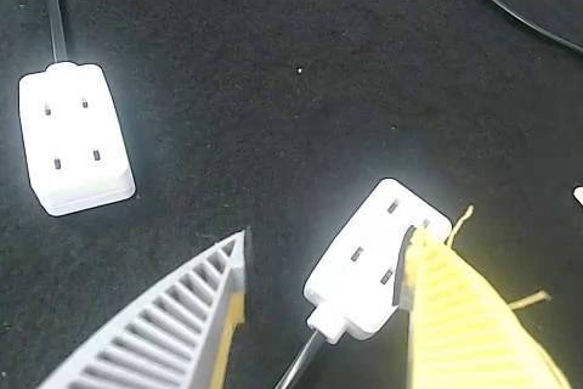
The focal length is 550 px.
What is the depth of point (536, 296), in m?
0.207
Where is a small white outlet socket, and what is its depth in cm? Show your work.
Location: (363, 264)
Opposite edges: (322, 336), (418, 197)
Size in pixels = sqrt((418 - 322)^2 + (336 - 197)^2) = 169 px
True size: about 5.5 cm
Depth = focal length * true size / size in pixels = 550 * 5.5 / 169 = 17.9 cm
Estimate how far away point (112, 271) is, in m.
0.182
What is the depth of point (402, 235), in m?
0.177
